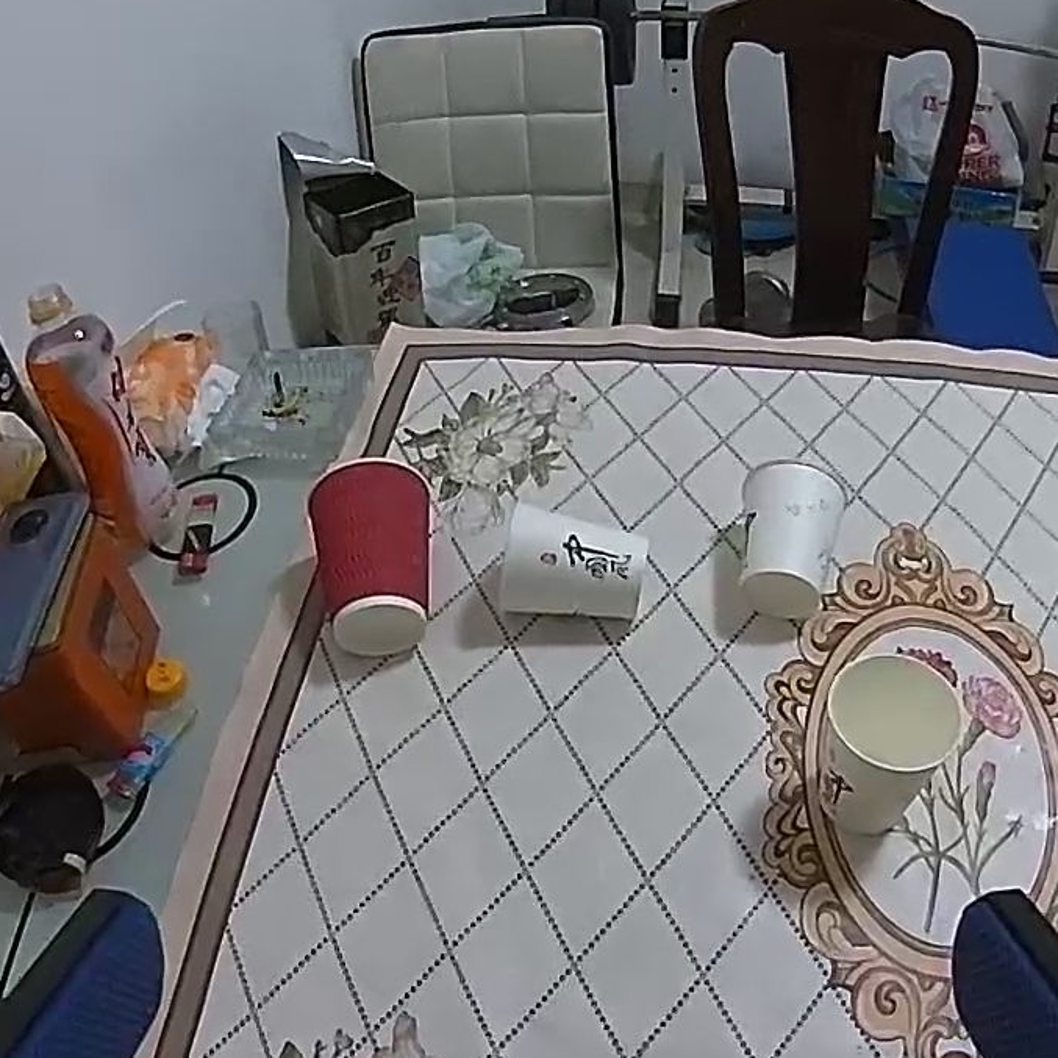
> From the camera's viewpoint, should the red cup at (371, 557) be moved right or left to close the sideways gap to the cream paper cup at (891, 739)?
(A) left
(B) right
B
> Excluding the object nearer the left edge of the view, which one remains, the cream paper cup at (891, 739) or the red cup at (371, 557)?
(A) the red cup
(B) the cream paper cup
B
> A horizontal line sweeps down the photo from the top edge. Which of the red cup at (371, 557) or the cream paper cup at (891, 739) does it touch first?
(A) the red cup
(B) the cream paper cup
A
> Would the orange box at (63, 650) be cut away before the middle if you cropped the photo bit by bit from its left side?
(A) yes
(B) no
A
> With a gradient filter shading the lower part of the frame, which of the white printed cup at (574, 564) or the cream paper cup at (891, 739) receives heavier shading?
(A) the white printed cup
(B) the cream paper cup
B
> Mirror this picture across its vertical midline: is the orange box at (63, 650) now right or left of centre?
(A) left
(B) right
B
